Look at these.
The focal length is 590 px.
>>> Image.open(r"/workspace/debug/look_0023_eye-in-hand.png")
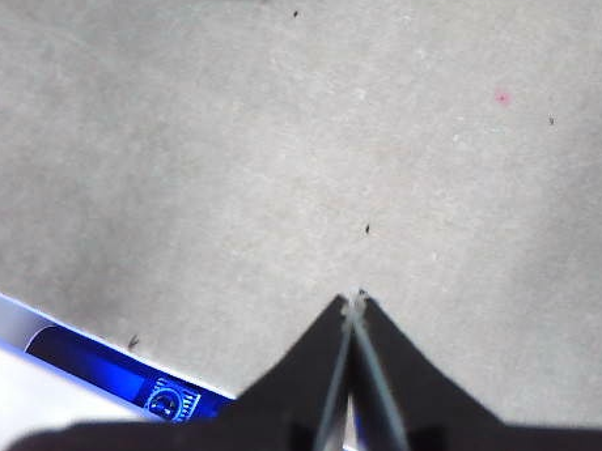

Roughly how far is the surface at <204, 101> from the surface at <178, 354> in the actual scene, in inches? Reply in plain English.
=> About 6.7 inches, straight-line.
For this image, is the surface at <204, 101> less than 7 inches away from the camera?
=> nope
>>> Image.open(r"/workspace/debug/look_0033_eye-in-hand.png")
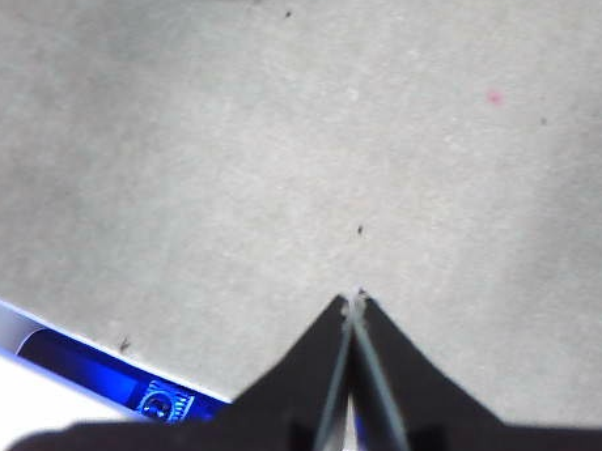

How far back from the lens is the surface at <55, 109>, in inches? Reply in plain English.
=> Somewhere near 16.5 inches.
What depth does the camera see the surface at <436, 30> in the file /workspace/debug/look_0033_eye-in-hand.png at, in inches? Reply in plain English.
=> Around 16.2 inches.
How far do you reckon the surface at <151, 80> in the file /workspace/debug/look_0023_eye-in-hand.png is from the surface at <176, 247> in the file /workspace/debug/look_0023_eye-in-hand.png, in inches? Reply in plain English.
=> Approximately 4.7 inches.
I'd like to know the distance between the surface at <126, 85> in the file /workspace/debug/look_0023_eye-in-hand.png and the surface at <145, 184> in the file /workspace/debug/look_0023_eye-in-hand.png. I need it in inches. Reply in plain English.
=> About 2.9 inches, straight-line.
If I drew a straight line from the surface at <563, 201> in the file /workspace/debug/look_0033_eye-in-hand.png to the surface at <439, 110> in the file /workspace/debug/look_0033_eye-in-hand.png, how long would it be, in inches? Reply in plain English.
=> It comes to 4.1 inches.
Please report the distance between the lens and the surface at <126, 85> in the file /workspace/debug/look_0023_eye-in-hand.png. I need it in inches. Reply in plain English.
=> About 16.6 inches from the camera.
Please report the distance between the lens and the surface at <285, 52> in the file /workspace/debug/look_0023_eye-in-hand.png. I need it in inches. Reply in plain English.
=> Roughly 16.4 inches.
